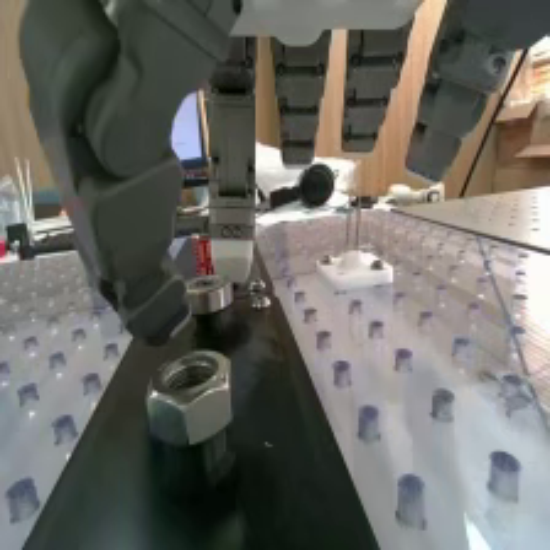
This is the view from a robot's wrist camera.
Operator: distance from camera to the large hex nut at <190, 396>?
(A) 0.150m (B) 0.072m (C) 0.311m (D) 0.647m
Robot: (B) 0.072m
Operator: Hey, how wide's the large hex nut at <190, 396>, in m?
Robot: 0.018m
